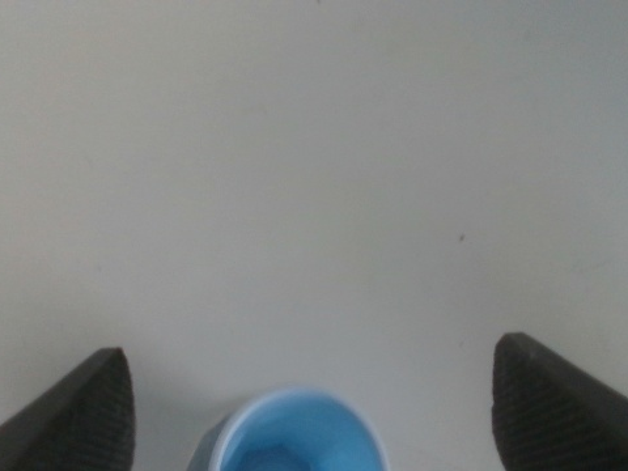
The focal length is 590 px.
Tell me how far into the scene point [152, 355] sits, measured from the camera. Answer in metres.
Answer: Approximately 0.308 metres
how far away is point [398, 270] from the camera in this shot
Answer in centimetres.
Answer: Approximately 37.5 centimetres
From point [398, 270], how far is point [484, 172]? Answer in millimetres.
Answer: Approximately 112 millimetres
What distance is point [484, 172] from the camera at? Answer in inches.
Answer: Approximately 16.9 inches
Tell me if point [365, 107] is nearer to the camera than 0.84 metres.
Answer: Yes
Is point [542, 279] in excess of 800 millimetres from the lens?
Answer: No
